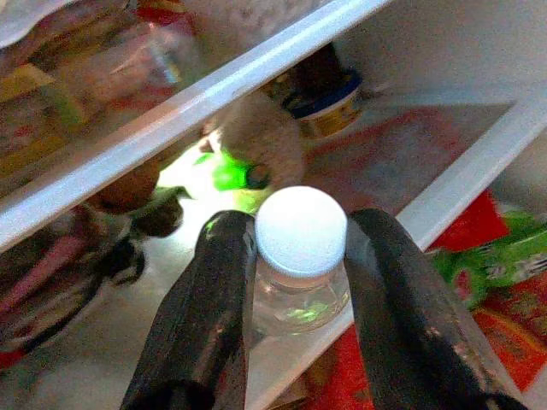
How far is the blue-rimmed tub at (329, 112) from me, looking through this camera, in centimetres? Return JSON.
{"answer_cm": 43.9}
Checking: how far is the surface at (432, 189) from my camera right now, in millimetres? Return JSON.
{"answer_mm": 258}
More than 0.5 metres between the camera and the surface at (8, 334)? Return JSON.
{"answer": false}
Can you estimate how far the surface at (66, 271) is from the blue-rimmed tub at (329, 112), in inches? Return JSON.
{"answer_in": 13.5}
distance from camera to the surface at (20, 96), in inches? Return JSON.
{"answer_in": 4.4}
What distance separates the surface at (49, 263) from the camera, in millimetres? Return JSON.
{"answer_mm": 328}
